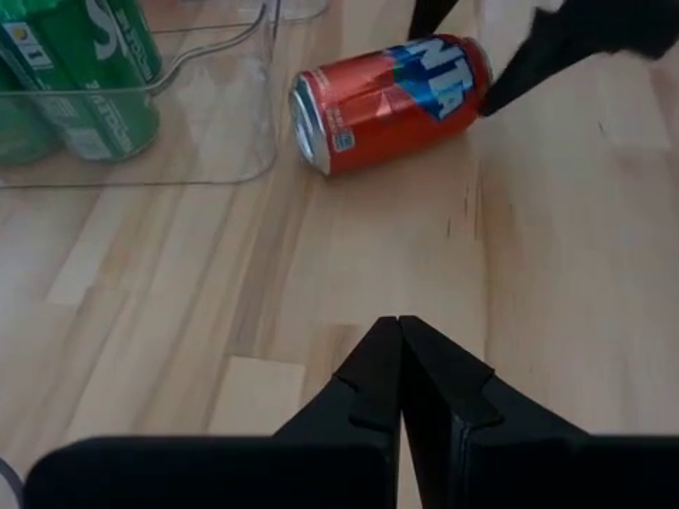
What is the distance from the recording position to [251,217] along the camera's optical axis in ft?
0.98

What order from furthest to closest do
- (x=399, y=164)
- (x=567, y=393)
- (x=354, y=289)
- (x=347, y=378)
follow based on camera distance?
1. (x=399, y=164)
2. (x=354, y=289)
3. (x=567, y=393)
4. (x=347, y=378)

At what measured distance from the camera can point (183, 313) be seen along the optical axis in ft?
0.86

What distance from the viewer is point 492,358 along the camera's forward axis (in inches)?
9.46

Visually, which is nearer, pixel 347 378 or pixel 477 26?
pixel 347 378

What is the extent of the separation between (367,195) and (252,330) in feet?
0.38

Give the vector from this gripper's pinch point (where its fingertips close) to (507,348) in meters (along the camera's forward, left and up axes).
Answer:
(0.134, -0.077, -0.030)

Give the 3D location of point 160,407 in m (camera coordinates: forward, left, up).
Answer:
(0.235, 0.092, -0.079)

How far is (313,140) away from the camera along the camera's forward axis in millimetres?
287

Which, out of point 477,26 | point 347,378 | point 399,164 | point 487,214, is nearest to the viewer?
point 347,378

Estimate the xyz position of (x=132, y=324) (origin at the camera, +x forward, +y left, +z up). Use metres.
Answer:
(0.261, 0.117, -0.040)

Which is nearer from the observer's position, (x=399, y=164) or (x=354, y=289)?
(x=354, y=289)

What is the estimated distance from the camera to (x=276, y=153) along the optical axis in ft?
1.08

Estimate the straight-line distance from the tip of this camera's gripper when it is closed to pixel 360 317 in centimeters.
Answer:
14.9

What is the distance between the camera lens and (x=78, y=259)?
28.7 centimetres

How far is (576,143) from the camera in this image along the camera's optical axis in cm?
32.2

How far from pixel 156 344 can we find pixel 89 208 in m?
0.12

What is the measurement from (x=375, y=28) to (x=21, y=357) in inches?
14.30

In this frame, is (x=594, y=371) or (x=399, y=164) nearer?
(x=594, y=371)

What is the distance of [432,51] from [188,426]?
0.831 ft

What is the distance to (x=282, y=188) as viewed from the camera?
1.019ft

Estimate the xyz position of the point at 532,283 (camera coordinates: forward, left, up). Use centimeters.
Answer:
(26.3, -11.2, -1.7)

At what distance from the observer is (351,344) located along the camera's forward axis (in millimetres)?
249

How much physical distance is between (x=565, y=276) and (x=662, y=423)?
0.290 feet

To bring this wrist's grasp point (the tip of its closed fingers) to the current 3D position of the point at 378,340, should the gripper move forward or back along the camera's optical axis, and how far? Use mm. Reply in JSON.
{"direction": "back", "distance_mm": 19}

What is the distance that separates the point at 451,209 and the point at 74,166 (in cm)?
25.6

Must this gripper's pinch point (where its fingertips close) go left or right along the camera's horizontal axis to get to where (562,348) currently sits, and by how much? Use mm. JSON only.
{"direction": "right", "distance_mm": 107}
